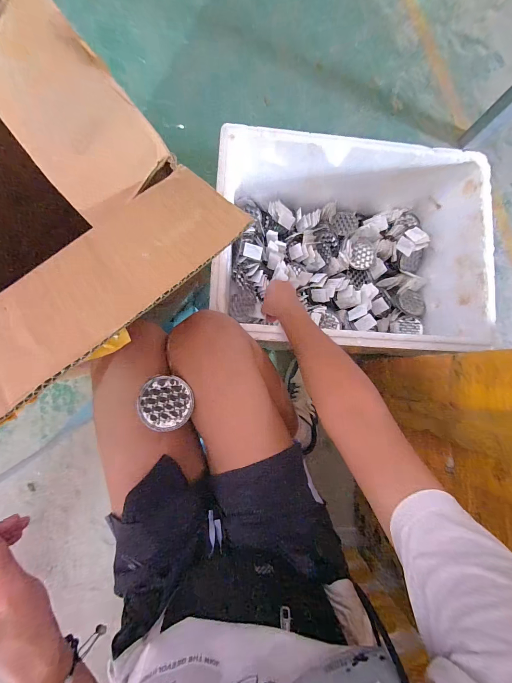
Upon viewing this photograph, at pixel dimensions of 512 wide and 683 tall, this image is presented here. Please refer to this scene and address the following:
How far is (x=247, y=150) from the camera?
0.64 metres

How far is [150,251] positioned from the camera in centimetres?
25.8

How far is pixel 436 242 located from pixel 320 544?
2.409 ft

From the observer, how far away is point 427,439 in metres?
0.52

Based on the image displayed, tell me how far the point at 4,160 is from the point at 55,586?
92.3 cm

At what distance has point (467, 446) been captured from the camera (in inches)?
17.36

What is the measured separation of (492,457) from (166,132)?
1.09 metres

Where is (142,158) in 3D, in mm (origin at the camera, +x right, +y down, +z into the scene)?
(-123, -198, 313)

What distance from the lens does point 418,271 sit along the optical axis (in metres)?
0.80

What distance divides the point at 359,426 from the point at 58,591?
847 mm

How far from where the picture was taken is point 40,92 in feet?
1.01

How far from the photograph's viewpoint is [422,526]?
26.2cm

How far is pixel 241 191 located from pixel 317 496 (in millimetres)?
706

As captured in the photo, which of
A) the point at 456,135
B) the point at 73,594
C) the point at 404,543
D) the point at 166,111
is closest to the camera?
the point at 404,543

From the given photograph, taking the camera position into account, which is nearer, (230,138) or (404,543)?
(404,543)

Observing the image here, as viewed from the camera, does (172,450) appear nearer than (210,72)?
Yes

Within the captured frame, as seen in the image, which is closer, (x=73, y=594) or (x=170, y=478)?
(x=170, y=478)

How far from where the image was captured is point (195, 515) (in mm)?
430

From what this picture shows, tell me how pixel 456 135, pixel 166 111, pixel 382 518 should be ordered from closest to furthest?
1. pixel 382 518
2. pixel 166 111
3. pixel 456 135

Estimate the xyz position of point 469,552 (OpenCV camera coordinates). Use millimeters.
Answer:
(173, 170, 234)

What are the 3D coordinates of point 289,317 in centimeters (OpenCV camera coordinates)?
(6.1, -4.4, 52.5)

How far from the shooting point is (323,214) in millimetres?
786

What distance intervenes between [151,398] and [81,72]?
378mm
